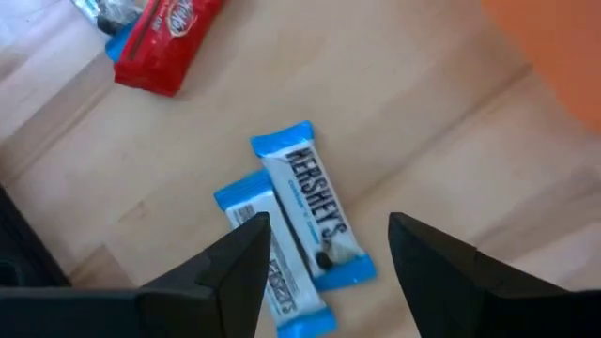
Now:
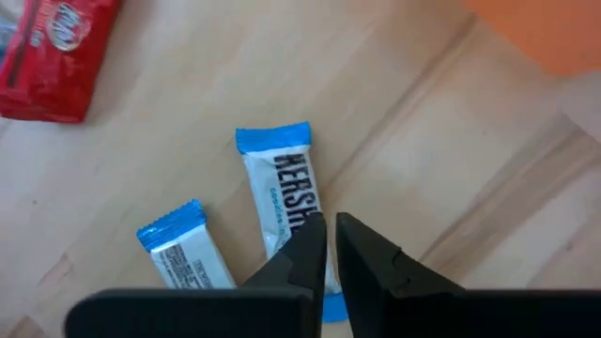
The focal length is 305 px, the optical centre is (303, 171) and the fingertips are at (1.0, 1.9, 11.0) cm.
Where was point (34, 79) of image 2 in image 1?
[149, 55]
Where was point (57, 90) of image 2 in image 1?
[163, 67]
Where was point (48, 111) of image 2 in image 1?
[152, 83]
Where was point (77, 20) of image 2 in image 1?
[190, 12]
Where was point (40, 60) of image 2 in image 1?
[157, 41]
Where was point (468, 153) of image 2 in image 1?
[496, 184]
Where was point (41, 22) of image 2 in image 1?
[163, 10]
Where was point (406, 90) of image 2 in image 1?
[455, 119]
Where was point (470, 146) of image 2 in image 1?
[499, 179]
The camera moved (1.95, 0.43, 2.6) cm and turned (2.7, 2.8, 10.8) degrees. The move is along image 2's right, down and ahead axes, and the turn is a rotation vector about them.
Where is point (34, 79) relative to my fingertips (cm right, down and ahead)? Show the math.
Match in image 1: (149, 55)
Lens distortion: small
With the camera's turn undone = (149, 55) rotated by (-2.7, -2.8, -10.8) degrees = (114, 101)
Disparity in x = 114 - 34 = 80 px
Pixels from centre = 114 - 303 = -189 px
Depth = (focal length * move right - pixels from centre * move ahead) / disparity = (305 * 1.95 - (-189) * 2.6) / 80 = (594.75 - (-491.4)) / 80 = 1086.15 / 80 = 13.6 cm
Right of the camera = (x - centre x) * depth / focal length = (34 - 303) * 13.6 / 305 = -12.0 cm
Down from the camera = (y - centre y) * depth / focal length = (79 - 171) * 13.6 / 305 = -4.1 cm
Offset = (right, down, depth) - fingertips = (-12.0, -4.1, 13.6) - (1.0, 1.9, 11.0) = (-13.0, -6.0, 2.6) cm
Would closing now pinch that exact spot? no
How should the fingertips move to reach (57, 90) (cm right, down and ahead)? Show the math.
Match in image 1: (163, 67)
Lens distortion: small
With the camera's turn undone = (163, 67) rotated by (-2.7, -2.8, -10.8) degrees = (130, 110)
Disparity in x = 130 - 57 = 73 px
Pixels from centre = 130 - 303 = -173 px
Depth = (focal length * move right - pixels from centre * move ahead) / disparity = (305 * 1.95 - (-173) * 2.6) / 73 = (594.75 - (-449.8)) / 73 = 1044.55 / 73 = 14.3 cm
Right of the camera ~ -11.7 cm
Down from the camera ~ -3.8 cm
Offset = (right, down, depth) - fingertips = (-11.7, -3.8, 14.3) - (1.0, 1.9, 11.0) = (-12.7, -5.7, 3.3) cm
Would closing now pinch that exact spot? no
